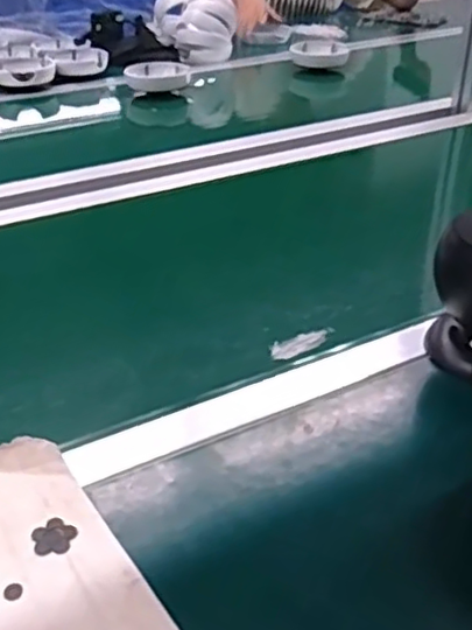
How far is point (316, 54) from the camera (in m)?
1.48
